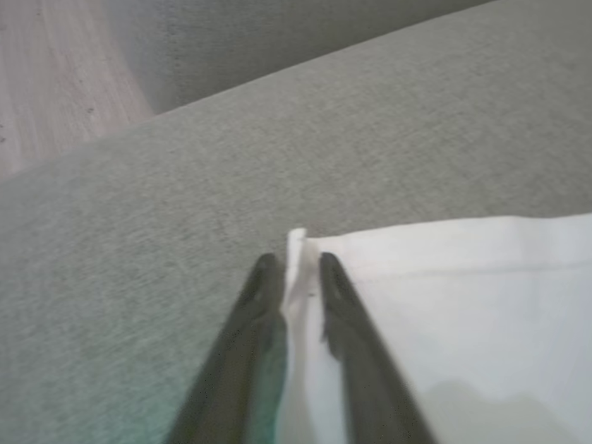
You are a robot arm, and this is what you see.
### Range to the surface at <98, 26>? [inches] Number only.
24.8

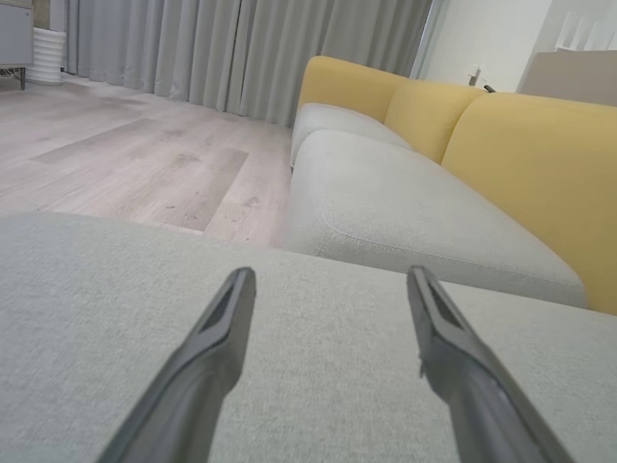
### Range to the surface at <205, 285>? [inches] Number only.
12.9

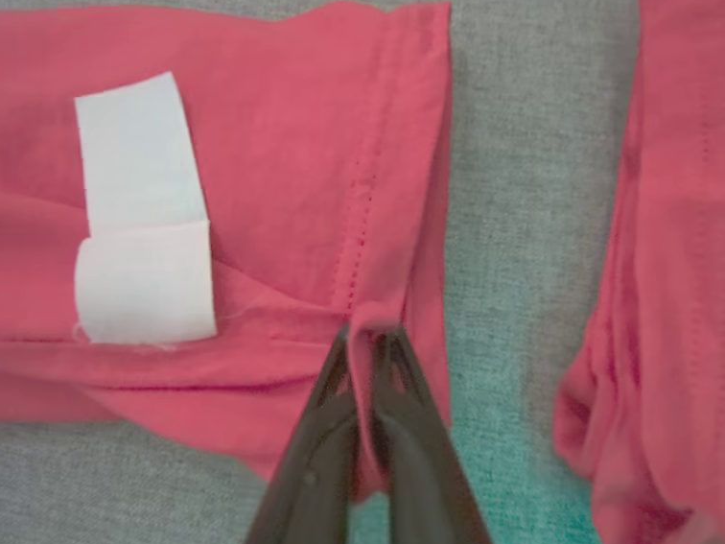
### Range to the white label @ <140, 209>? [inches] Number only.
4.9

